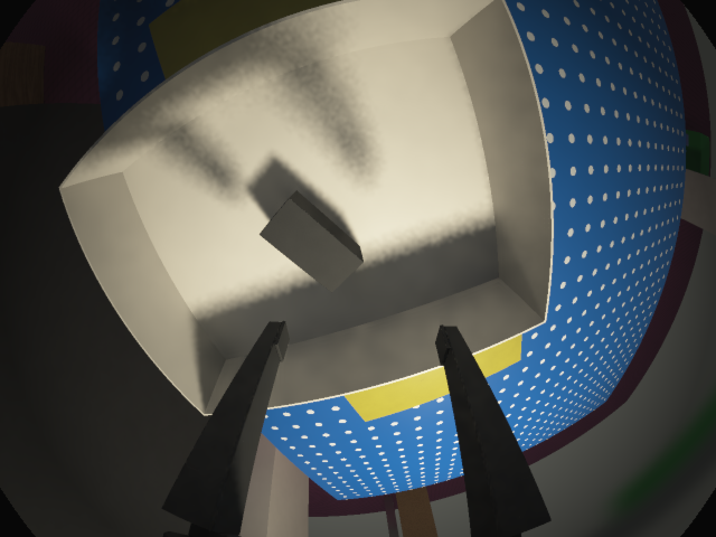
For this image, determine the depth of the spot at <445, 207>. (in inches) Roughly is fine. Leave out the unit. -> 8
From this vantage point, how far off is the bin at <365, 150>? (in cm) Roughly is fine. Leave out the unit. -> 18
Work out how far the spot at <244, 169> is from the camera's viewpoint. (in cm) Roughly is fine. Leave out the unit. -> 18
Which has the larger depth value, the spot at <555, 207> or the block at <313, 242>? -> spot at <555, 207>
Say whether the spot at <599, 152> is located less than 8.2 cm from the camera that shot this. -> no
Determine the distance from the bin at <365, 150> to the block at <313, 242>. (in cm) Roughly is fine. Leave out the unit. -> 8
